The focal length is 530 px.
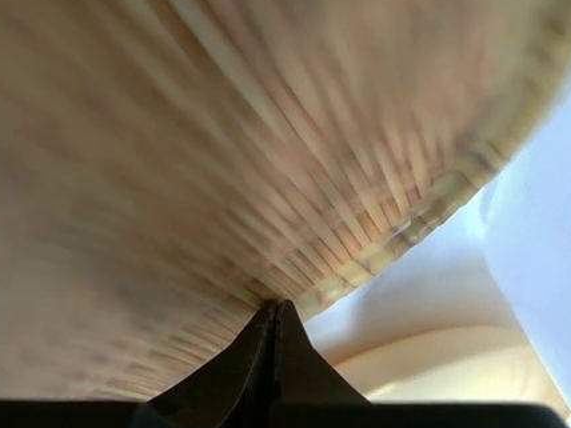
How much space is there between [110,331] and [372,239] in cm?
7.9

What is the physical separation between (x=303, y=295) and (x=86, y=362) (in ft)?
0.21

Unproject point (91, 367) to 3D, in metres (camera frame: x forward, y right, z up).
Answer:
(0.149, -0.056, -0.044)

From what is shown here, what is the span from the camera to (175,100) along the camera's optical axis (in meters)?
0.11

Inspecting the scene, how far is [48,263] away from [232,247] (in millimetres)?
44

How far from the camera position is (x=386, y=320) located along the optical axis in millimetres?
188

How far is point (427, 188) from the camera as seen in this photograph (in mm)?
150

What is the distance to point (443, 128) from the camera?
5.53 inches

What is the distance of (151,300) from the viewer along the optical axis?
0.14 meters

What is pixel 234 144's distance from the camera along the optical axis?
0.386 feet

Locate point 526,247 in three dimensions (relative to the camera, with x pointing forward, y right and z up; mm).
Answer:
(185, 87, -12)

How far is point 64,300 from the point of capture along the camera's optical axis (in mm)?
132

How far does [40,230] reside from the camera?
0.12m

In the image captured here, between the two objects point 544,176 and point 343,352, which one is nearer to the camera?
point 544,176

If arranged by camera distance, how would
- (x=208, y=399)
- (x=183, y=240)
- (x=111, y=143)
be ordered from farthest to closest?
(x=183, y=240) → (x=111, y=143) → (x=208, y=399)

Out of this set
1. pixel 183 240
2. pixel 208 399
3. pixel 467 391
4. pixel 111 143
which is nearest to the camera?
pixel 208 399

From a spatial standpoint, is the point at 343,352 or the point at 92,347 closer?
the point at 92,347

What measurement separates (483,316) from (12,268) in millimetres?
169

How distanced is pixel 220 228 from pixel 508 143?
8.5 centimetres

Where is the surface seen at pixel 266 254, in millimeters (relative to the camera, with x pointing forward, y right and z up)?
(140, -5, -11)

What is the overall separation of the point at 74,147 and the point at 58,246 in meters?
0.03

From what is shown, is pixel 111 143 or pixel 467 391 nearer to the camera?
pixel 111 143

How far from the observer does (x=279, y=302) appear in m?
0.15
